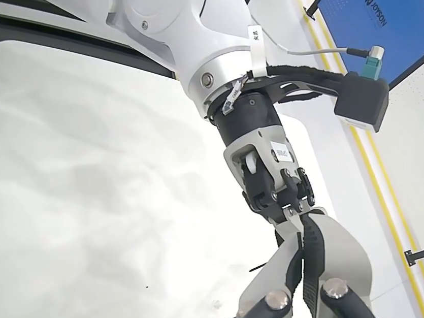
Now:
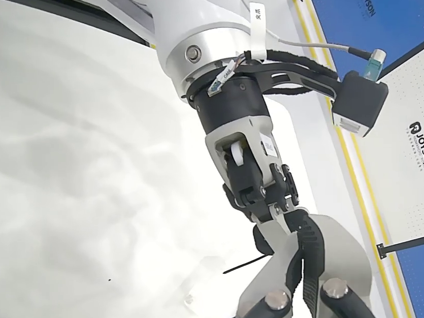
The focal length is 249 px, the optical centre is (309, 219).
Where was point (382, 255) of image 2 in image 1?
[410, 262]
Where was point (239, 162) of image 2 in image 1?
[253, 170]
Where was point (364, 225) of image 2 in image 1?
[390, 232]
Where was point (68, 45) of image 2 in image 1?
[102, 81]
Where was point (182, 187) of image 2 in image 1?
[207, 201]
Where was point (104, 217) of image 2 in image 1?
[139, 231]
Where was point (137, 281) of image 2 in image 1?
[169, 288]
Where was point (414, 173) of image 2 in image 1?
out of view
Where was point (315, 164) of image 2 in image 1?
[336, 174]
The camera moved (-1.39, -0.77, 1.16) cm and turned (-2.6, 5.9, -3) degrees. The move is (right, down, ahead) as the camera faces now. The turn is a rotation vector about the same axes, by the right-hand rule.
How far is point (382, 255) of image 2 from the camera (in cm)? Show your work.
Match in image 1: (410, 262)
Lens distortion: small
With the camera's turn undone = (410, 262) rotated by (2.6, -5.9, 3) degrees = (379, 254)
Shift in x = 379 - 382 = -3 px, too small to triangulate
Depth ≈ 198.3 cm
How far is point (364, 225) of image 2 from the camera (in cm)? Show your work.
Match in image 1: (390, 232)
Lens distortion: small
With the camera's turn undone = (390, 232) rotated by (2.6, -5.9, 3) degrees = (362, 224)
Shift in x = 362 - 364 = -2 px, too small to triangulate
Depth ≈ 196.5 cm
